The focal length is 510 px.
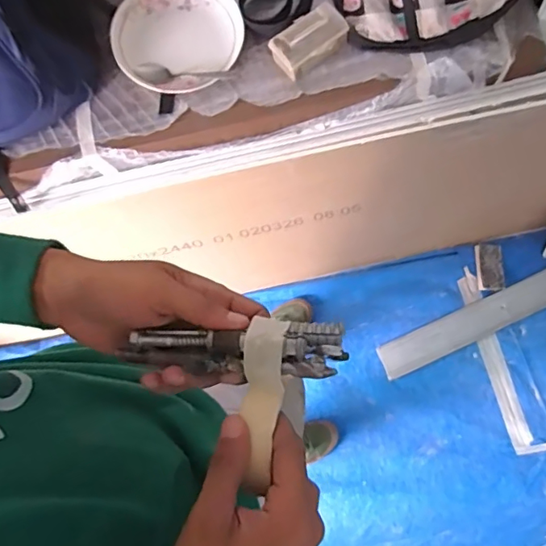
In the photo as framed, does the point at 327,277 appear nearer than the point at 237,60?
No

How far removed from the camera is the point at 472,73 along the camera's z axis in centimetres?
88.9

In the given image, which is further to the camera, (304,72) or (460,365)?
(460,365)

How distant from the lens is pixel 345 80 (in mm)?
915

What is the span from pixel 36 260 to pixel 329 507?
1241 millimetres

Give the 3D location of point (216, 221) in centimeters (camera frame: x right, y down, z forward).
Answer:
(-10.9, -10.4, 111.1)

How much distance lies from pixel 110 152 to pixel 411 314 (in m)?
0.891

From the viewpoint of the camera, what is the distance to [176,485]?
0.385 metres

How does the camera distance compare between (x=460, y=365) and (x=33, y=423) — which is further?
(x=460, y=365)

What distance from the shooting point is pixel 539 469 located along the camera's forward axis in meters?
1.274

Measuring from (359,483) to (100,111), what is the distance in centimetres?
107.1

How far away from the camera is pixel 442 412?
4.477ft

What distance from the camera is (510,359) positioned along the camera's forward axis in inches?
53.60

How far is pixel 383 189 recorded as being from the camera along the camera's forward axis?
44.31 inches

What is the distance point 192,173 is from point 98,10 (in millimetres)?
302

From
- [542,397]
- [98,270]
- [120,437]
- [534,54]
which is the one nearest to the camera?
[98,270]

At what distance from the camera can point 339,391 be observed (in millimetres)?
1430

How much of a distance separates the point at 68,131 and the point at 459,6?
2.260 feet

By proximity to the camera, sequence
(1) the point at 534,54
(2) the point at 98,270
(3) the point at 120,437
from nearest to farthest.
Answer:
1. (2) the point at 98,270
2. (3) the point at 120,437
3. (1) the point at 534,54

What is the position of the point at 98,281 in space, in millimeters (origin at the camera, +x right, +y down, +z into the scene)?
(-102, 7, 332)

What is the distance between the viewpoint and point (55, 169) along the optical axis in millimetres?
956

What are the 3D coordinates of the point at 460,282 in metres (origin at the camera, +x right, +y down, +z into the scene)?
(0.547, 0.028, 1.423)

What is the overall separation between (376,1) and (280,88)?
0.218 m
